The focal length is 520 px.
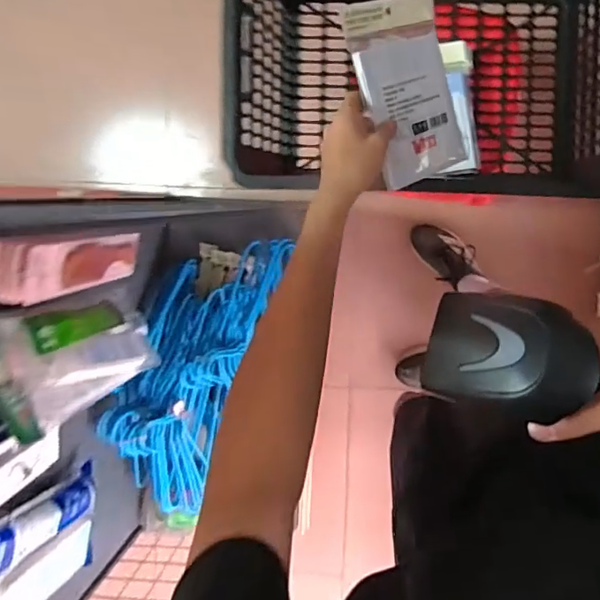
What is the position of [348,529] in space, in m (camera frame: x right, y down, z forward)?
(0.145, 0.575, 1.484)

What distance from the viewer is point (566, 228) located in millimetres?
1161

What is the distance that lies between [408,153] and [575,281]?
0.844m

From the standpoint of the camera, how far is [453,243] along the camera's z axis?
1.245 m

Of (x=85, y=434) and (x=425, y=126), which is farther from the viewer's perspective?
(x=85, y=434)

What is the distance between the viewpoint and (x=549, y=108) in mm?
749

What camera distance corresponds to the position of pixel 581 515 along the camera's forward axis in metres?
0.411

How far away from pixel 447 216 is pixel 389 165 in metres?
0.812

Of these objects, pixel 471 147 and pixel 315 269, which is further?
pixel 471 147

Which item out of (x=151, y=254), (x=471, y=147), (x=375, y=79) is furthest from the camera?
(x=151, y=254)

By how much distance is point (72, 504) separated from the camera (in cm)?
103.3

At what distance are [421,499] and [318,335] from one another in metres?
0.215

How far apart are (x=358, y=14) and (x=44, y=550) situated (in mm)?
937

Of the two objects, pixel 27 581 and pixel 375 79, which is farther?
pixel 27 581

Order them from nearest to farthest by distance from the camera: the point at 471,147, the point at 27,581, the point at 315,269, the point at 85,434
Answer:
the point at 315,269 < the point at 471,147 < the point at 27,581 < the point at 85,434

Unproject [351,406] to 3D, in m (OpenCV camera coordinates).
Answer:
(0.150, 0.270, 1.466)

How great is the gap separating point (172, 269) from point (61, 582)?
57.8cm

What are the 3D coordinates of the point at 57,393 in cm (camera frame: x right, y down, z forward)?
(-31.0, 11.1, 80.7)

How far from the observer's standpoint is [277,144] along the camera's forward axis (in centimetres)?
80.3

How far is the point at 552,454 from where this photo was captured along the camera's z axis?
1.461 ft

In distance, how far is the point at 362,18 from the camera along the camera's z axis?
499 mm

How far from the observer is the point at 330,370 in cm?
146.2

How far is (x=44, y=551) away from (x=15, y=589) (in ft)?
0.181
